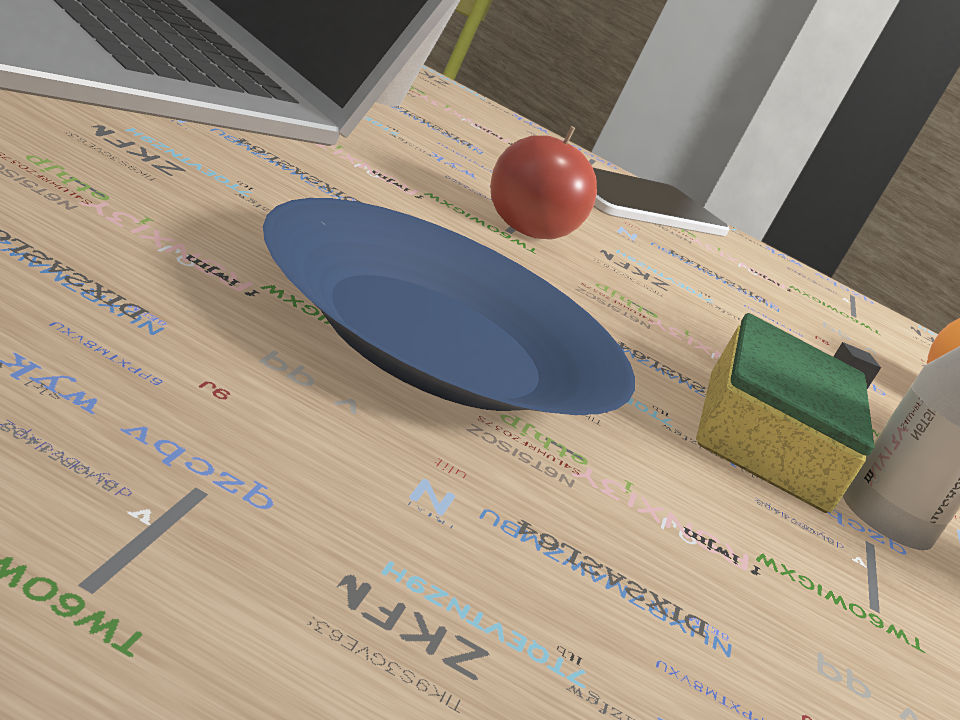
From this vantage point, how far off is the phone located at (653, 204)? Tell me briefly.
Maybe 0.905m.

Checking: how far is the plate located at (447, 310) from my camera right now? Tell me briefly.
About 0.567m.

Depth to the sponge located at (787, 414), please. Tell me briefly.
Roughly 0.552m from the viewpoint.

